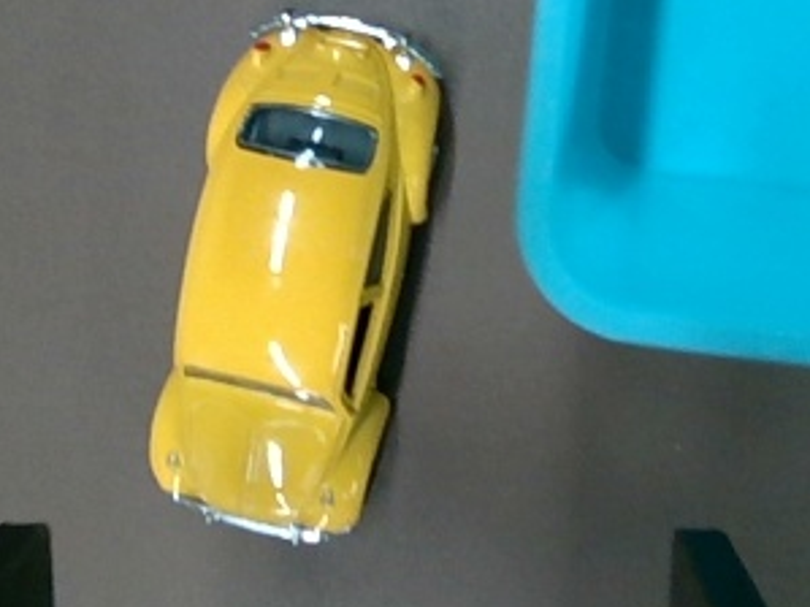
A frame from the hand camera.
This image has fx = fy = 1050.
Grasp planning: width of the yellow beetle car?
4.0 centimeters.

depth from camera for the yellow beetle car
20.3 centimeters.

What is the maximum extent of the yellow beetle car?
10.7 centimeters.

